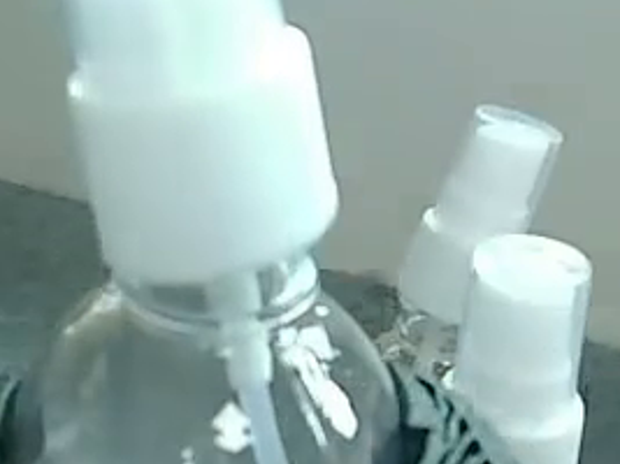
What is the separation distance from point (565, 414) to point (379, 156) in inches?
12.20

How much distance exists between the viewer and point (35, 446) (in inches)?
4.36

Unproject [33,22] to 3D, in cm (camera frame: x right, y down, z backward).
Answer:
(-14.5, -11.0, -53.9)

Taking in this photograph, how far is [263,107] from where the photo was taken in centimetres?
9.3

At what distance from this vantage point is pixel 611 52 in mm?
405

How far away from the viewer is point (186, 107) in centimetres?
9.1

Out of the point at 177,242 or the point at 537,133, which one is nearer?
the point at 177,242

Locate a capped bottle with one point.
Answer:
[170, 337]

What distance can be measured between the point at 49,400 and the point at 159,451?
14mm

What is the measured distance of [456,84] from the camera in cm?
43.9

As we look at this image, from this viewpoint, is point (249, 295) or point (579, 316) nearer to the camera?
point (249, 295)

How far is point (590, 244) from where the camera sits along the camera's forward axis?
0.432 m

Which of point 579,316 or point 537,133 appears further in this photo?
point 537,133

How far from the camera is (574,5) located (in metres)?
0.407

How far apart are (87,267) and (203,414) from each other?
14.99 inches

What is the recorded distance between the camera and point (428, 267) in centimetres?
21.3

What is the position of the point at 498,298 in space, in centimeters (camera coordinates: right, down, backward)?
(2.7, 1.0, -15.5)

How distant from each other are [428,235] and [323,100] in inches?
10.41
